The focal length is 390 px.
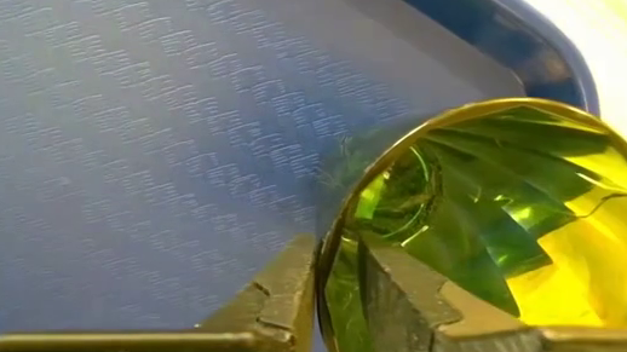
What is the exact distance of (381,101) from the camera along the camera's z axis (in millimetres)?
200

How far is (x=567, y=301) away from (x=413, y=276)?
0.073 m

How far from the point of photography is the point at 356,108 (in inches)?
7.83

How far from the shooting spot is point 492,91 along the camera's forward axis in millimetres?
203

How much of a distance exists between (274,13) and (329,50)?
0.103 ft

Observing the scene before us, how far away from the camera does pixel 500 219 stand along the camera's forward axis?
128mm

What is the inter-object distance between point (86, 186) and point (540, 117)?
0.190 meters

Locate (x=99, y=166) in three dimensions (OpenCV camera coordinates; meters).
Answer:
(-0.103, -0.005, 0.184)

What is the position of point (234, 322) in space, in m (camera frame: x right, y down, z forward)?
(-0.012, 0.022, 0.059)

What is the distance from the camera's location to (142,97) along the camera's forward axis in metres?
0.184

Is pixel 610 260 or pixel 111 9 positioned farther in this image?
pixel 111 9

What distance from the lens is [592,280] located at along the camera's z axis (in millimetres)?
120

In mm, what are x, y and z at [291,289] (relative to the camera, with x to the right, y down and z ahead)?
(-4, 20, 70)

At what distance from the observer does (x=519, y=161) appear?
0.124 meters

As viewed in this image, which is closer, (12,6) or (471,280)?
(471,280)

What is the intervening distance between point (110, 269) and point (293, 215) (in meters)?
0.098

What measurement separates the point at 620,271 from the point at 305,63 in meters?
0.146

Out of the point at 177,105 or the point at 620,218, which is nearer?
the point at 620,218

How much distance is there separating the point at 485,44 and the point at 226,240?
0.163 meters

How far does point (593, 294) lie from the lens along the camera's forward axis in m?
0.119

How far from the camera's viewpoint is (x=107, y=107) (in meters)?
0.181
